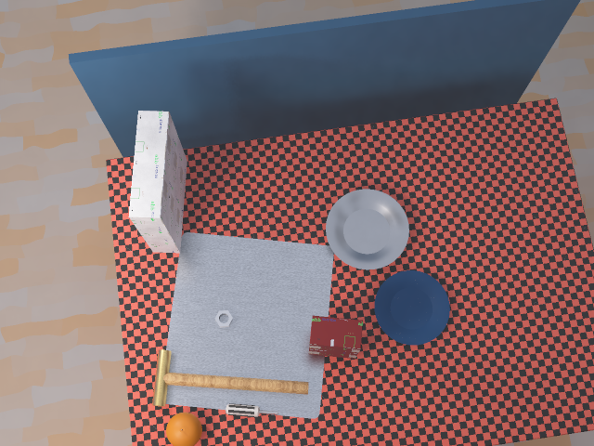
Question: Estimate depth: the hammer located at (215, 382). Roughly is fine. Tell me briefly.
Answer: I'd estimate 1.7 m.

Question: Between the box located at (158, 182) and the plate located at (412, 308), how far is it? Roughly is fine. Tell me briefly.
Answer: It's about 0.6 m.

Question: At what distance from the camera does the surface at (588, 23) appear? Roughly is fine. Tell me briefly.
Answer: Looks like 2.6 m.

